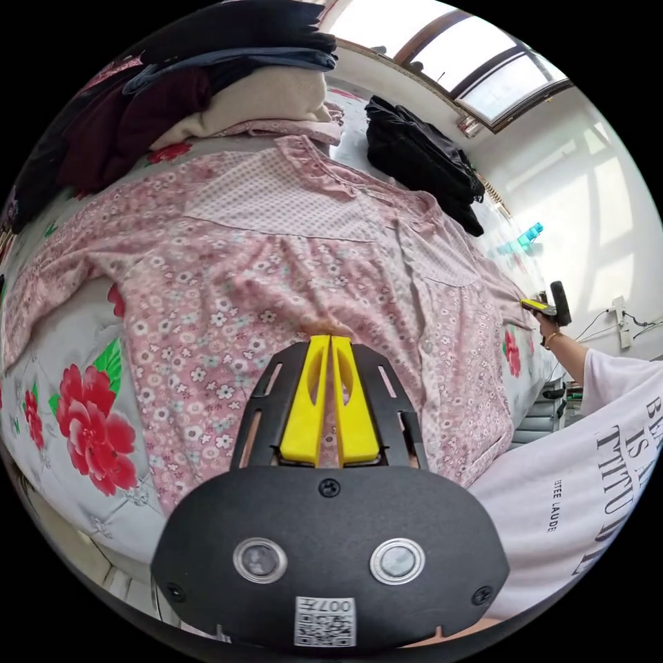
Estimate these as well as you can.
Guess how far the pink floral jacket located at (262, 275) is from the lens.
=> Roughly 7.7 inches
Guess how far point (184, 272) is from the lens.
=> Roughly 6.5 inches
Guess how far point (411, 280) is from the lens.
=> Roughly 11.2 inches
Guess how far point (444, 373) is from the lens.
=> Roughly 10.4 inches
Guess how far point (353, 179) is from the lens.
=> Roughly 11.8 inches
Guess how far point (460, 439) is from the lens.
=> Roughly 9.6 inches
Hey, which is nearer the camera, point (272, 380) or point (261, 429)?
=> Point (261, 429)
